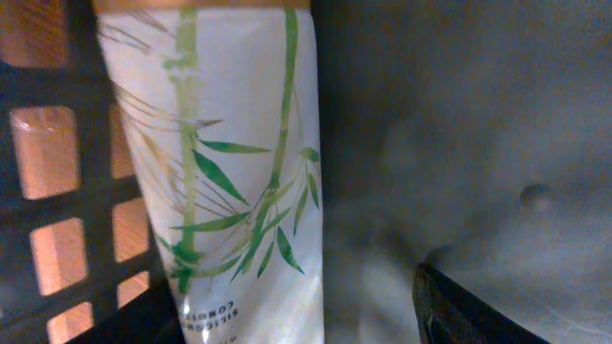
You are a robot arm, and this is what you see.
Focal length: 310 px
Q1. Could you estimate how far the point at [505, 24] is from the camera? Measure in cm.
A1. 7.4

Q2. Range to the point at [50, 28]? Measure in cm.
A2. 8.2

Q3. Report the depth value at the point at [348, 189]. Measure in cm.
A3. 10.3

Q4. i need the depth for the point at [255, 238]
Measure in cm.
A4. 7.1

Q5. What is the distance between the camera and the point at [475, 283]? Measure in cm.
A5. 9.1

